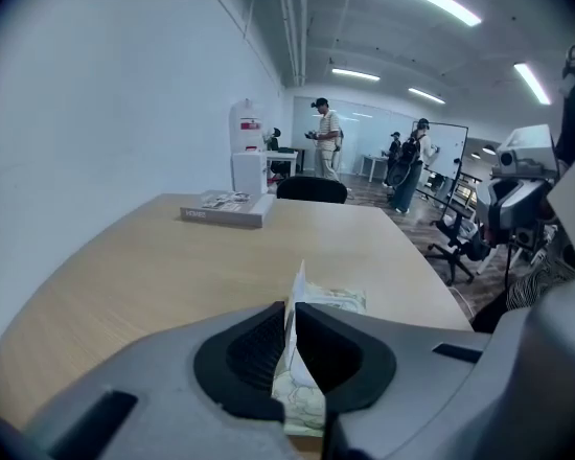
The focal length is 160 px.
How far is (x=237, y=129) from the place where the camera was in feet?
4.233

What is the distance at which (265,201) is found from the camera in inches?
20.25

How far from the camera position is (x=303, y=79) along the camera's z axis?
3.337 m

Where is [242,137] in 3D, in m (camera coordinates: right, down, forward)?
(-0.436, -0.881, 1.343)

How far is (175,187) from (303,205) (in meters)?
0.730

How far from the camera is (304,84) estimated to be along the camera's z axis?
362.1cm

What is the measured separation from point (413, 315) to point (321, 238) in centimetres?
27.0

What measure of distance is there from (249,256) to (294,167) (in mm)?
1994

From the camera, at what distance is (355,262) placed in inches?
13.31

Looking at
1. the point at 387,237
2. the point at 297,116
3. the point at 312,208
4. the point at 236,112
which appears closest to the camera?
the point at 387,237

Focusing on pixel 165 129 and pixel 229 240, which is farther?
pixel 165 129

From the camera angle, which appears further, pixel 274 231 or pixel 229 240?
pixel 274 231

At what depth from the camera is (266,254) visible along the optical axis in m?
0.350

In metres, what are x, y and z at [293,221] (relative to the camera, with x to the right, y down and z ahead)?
(0.018, -0.028, 0.487)

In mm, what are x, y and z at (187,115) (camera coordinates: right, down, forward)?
(-604, -685, 728)

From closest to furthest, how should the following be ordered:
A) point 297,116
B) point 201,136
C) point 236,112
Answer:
1. point 201,136
2. point 236,112
3. point 297,116

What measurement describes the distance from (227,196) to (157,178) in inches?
17.71

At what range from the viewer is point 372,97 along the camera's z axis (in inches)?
136.69

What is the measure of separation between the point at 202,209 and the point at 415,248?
64.5 centimetres

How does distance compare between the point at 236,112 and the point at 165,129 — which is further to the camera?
the point at 236,112

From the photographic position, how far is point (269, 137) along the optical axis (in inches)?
106.69

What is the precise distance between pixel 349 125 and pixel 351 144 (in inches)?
22.79

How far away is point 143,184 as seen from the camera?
55.1 cm
